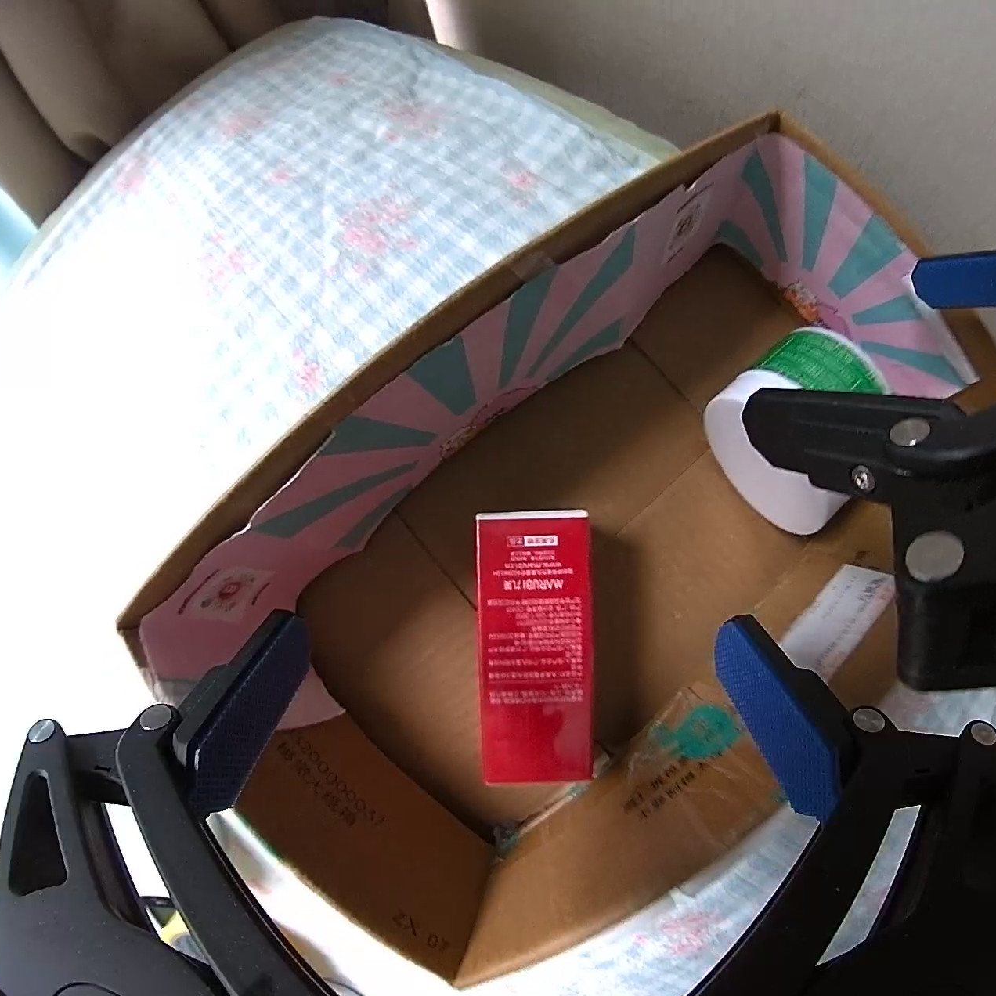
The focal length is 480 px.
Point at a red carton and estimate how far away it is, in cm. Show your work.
Location: (535, 647)
Edges: (478, 649), (594, 646)
Apparent size = √((594 - 478)² + (649 - 646)²) = 116 px
True size ≈ 4.1 cm
Distance from the camera = focal length · true size / apparent size = 480 · 4.1 / 116 = 17.0 cm
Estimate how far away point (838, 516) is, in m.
0.184
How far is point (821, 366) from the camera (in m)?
0.149
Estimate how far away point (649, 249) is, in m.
0.159
